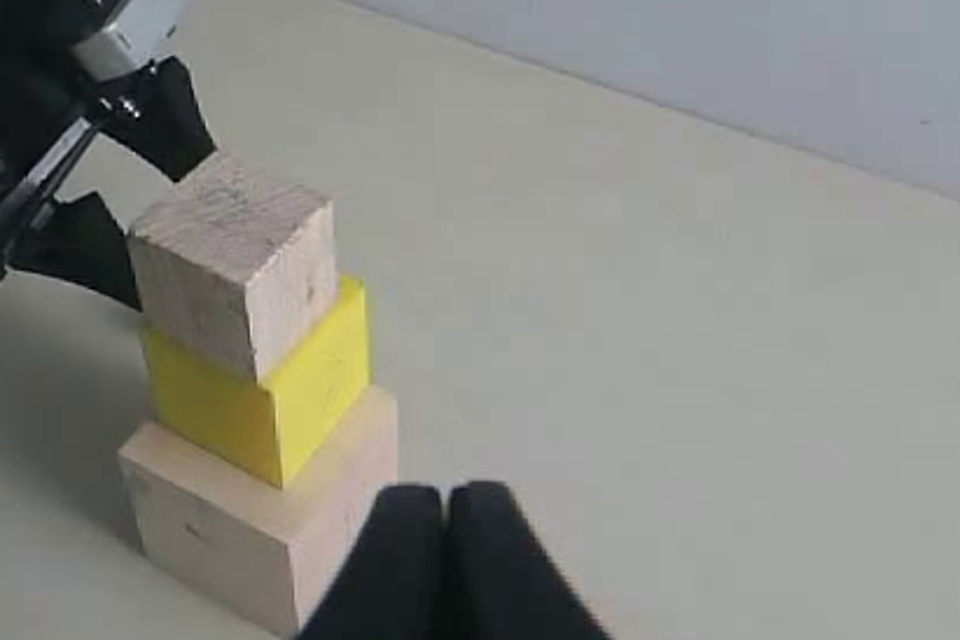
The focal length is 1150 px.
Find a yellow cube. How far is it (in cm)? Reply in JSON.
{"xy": [272, 423], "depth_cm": 40.7}
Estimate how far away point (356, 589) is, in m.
0.09
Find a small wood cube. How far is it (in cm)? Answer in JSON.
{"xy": [234, 248], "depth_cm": 37.1}
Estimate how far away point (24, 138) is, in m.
0.45
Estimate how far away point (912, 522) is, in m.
0.52
